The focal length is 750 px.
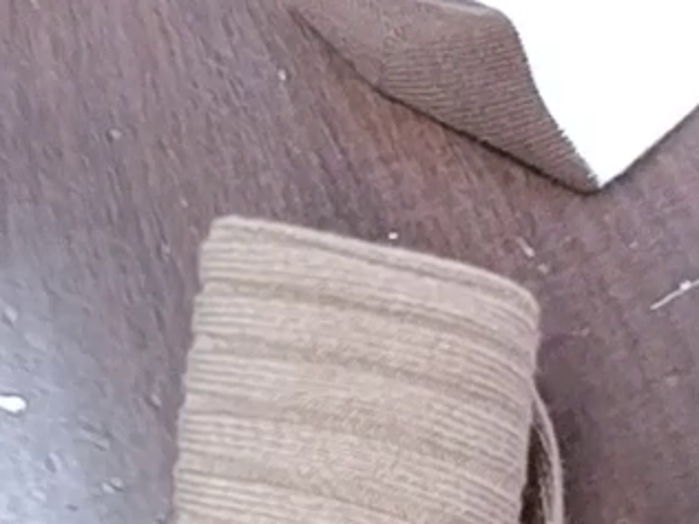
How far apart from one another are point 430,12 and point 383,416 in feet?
0.27

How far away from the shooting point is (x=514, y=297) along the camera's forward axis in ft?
0.27

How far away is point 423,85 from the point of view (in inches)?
5.03

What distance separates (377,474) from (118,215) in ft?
0.23

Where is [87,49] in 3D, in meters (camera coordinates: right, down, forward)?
(-0.049, -0.042, 0.135)

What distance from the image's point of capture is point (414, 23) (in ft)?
0.42

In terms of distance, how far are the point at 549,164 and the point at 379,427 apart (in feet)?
0.23

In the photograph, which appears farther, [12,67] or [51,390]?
[12,67]

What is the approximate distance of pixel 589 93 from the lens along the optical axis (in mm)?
128

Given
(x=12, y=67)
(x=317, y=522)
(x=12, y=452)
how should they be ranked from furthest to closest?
(x=12, y=67)
(x=12, y=452)
(x=317, y=522)

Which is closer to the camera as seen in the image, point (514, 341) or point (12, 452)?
point (514, 341)

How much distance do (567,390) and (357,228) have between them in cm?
4.3

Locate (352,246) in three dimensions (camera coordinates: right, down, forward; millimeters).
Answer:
(0, -2, 82)

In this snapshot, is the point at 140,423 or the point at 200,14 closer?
the point at 140,423

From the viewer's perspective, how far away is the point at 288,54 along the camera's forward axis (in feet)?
0.44

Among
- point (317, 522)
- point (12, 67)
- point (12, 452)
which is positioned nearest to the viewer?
point (317, 522)

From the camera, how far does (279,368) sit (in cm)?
7.7

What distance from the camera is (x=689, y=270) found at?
123 millimetres

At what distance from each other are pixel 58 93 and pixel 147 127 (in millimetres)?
20

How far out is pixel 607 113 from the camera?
0.13 m

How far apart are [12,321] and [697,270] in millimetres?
117

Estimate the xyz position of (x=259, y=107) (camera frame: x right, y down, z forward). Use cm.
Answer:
(-1.5, -2.7, 13.0)

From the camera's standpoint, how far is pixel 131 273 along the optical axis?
0.12m
